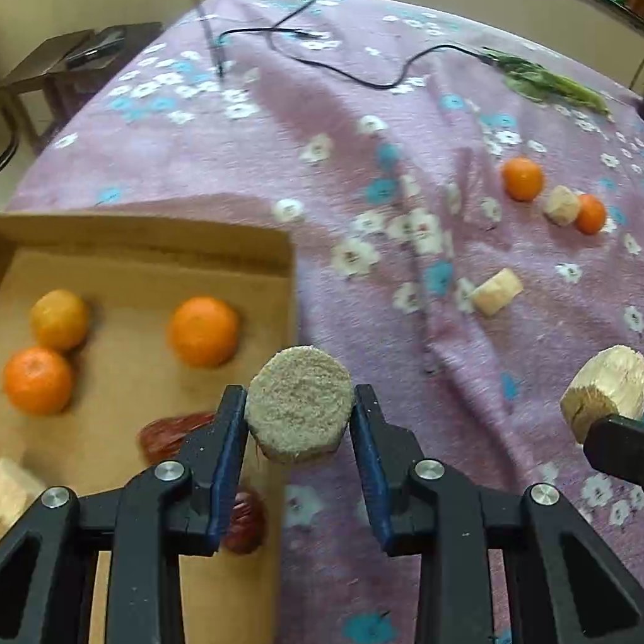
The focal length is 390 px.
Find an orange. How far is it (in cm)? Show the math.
Position in the image: (204, 326)
Edges: (203, 296), (203, 367)
Apparent size = 367 - 296 = 71 px
Real size ≈ 3.4 cm
Depth = focal length × real size / apparent size = 390 × 3.4 / 71 = 18.7 cm
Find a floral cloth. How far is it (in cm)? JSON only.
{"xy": [365, 152], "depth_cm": 24.0}
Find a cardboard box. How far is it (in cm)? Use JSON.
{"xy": [134, 269], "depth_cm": 21.8}
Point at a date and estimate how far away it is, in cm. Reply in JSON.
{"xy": [162, 437], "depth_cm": 15.2}
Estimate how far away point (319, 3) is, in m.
0.444
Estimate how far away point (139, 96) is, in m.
0.308
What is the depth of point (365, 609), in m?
0.138
